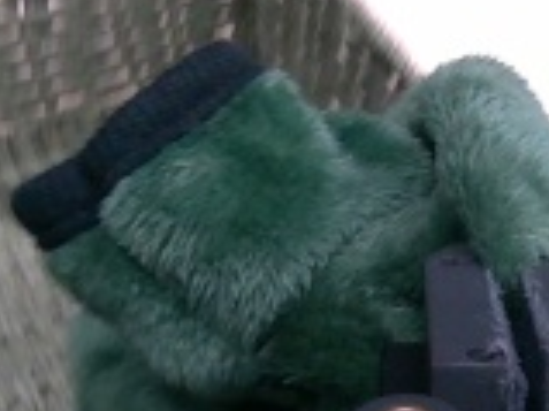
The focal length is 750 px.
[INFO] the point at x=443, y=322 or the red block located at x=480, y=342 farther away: Not in the image.
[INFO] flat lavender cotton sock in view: No.
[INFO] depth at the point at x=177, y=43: 34.7 cm.
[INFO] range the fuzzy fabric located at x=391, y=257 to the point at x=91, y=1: 22.9 cm.
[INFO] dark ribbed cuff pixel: x=129, y=143
